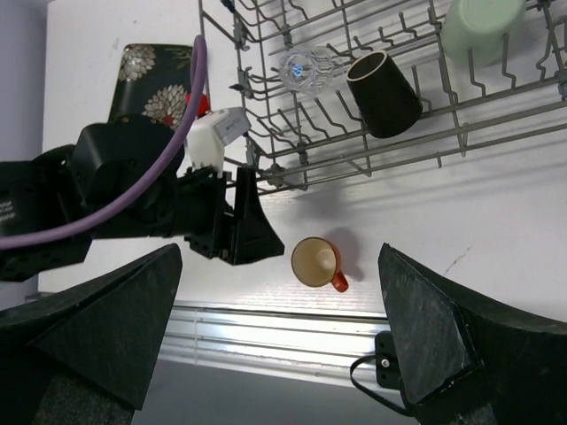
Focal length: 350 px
If this picture were rotated 90 degrees counterclockwise, which of the dark brown mug at pixel column 383, row 93 or the pale green cup at pixel column 483, row 27 would be further left?

the pale green cup

Suppose the picture is rotated 360 degrees. Which side of the gripper would the dark brown mug at pixel column 383, row 93 then be on, left or right?

right

If I want to set a napkin beside the pale green cup at pixel column 483, row 27 on the side away from the dark brown mug at pixel column 383, row 93, which side of the pale green cup at pixel column 483, row 27 is that in the image, right or left?

right

If you swept your gaze across the photo from one side edge to the other, which edge, right or left, should you start from to reach the pale green cup at pixel column 483, row 27 as early as possible?

right

If objects were handed over in order from the top of the image to the bottom, which of the pale green cup at pixel column 483, row 27 or the dark brown mug at pixel column 383, row 93 would be handed over last?

the dark brown mug

